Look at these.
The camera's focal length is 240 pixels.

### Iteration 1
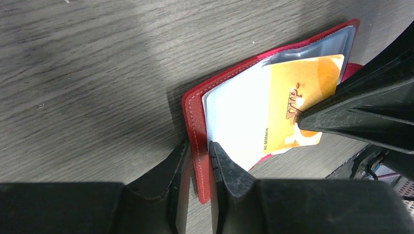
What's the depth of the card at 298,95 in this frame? Approximately 0.170m.

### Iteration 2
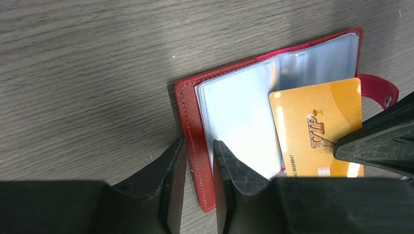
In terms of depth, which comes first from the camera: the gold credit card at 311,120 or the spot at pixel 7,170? The spot at pixel 7,170 is the nearer one.
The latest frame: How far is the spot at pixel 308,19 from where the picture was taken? The camera is 0.164m from the spot at pixel 308,19.
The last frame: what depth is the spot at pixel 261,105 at It's about 0.160m away.
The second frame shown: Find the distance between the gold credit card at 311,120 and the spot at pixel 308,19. 0.071m or so.
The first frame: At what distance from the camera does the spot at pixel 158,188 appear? It's about 0.073m away.
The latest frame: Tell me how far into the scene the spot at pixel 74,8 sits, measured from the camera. I'd estimate 0.101m.
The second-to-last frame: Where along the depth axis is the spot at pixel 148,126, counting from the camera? Roughly 0.128m.
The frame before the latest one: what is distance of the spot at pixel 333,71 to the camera 0.161m from the camera.
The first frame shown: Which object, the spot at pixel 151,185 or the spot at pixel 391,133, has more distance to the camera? The spot at pixel 391,133, I'd say.
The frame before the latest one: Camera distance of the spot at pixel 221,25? About 0.122m from the camera.
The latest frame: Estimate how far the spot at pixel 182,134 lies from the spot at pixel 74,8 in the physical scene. approx 0.088m
